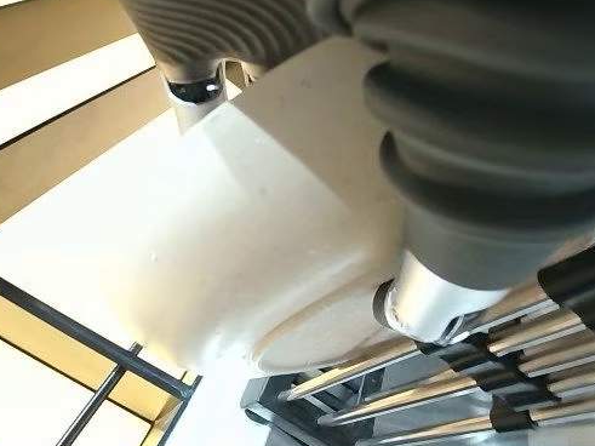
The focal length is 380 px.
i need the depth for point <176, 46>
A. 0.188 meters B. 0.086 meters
B.
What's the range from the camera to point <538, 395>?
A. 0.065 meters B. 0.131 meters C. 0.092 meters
B.
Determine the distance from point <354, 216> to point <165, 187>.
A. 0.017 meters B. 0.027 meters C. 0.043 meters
C.
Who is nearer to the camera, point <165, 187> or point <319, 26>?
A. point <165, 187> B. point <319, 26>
B.
